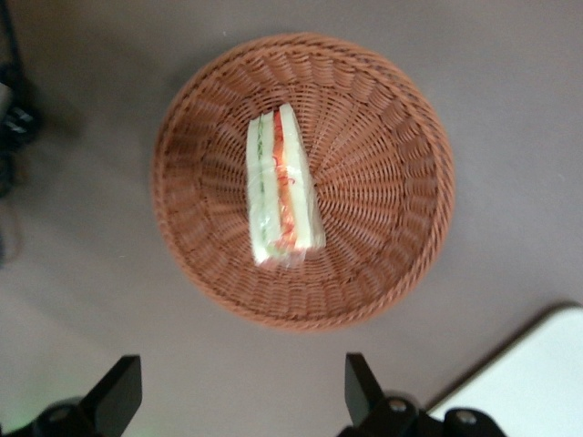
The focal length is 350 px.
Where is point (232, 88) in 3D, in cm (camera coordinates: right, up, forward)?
(-5.9, 13.0, 34.1)

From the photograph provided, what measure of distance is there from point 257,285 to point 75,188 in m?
0.248

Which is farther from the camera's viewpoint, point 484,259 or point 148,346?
point 148,346

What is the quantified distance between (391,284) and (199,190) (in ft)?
0.753

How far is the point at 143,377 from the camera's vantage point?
50.3 centimetres

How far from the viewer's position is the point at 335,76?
32.4 cm

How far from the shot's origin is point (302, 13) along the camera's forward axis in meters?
0.337

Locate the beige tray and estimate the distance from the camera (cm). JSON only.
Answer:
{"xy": [536, 374], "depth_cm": 43.1}

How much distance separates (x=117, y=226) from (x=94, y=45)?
0.658 ft

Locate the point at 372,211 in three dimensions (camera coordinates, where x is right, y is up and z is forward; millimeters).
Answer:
(84, 12, 381)

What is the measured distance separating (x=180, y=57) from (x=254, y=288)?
0.260 metres

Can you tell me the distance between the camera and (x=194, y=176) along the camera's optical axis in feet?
1.254

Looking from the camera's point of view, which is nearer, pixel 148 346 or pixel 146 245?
pixel 146 245

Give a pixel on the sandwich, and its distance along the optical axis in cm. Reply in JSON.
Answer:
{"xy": [281, 188], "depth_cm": 29.7}

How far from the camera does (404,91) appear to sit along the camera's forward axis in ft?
0.985

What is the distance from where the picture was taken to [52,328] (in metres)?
0.492

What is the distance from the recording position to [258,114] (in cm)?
36.0

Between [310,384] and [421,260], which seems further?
[310,384]

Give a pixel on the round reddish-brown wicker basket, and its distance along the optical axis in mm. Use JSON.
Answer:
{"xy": [382, 163], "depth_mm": 363}

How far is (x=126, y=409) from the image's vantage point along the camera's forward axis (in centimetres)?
12.7
